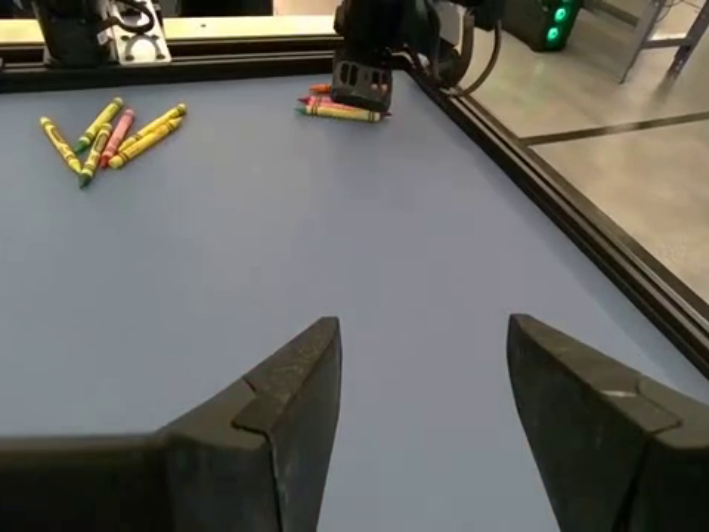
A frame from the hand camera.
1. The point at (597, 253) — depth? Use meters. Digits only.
0.387
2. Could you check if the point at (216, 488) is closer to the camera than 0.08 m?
yes
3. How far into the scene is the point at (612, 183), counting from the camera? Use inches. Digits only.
82.3
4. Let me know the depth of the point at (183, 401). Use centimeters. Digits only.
27.3
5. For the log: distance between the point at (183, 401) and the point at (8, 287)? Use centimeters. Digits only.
14.9
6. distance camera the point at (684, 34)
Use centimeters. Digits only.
306.5
